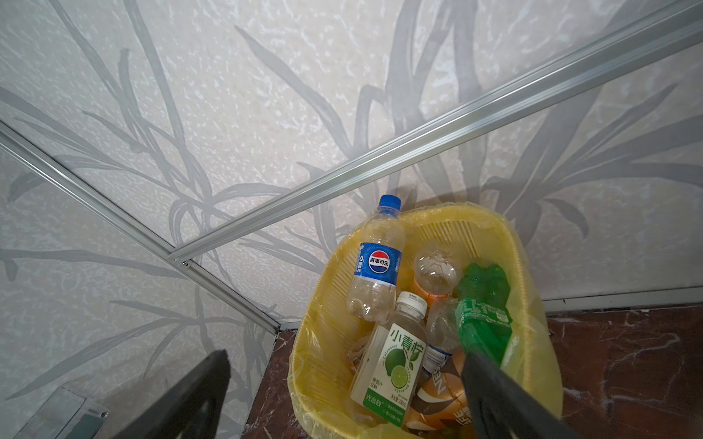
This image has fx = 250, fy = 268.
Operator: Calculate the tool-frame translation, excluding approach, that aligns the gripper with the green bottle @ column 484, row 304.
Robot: 159 mm to the right / 113 mm down
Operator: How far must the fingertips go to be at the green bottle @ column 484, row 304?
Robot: around 242 mm
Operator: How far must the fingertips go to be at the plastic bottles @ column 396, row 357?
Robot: around 245 mm
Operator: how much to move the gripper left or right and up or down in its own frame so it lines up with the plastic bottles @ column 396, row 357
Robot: 69 mm to the right / 189 mm down
